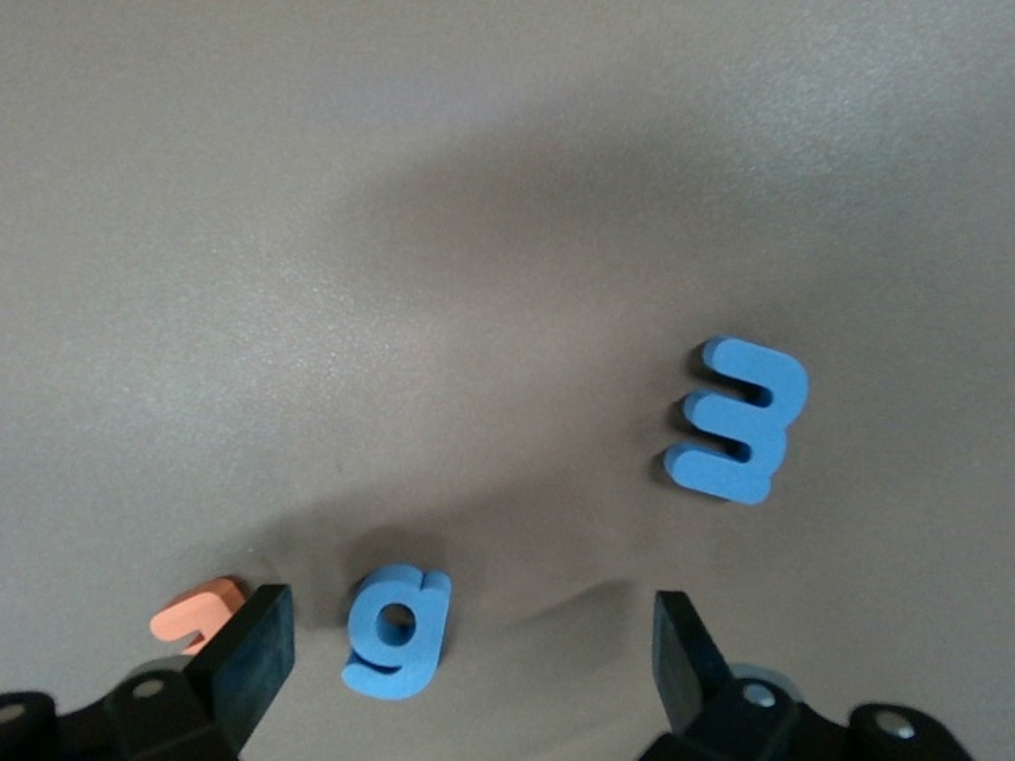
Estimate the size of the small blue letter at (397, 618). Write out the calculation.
Real size ≈ 3.4 cm
Endpoints: (382, 697), (408, 565)
Size in pixels = sqrt((408 - 382)^2 + (697 - 565)^2) = 135 px
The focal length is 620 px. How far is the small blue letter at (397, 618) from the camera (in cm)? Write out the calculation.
Distance from the camera = focal length * real size / size in pixels = 620 * 3.4 / 135 = 15.6 cm
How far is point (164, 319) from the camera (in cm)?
14.4
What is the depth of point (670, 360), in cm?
14.8
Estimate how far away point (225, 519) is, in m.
0.153
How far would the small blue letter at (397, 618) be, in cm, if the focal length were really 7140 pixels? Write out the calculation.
Distance from the camera = focal length * real size / size in pixels = 7140 * 3.4 / 135 = 179.8 cm
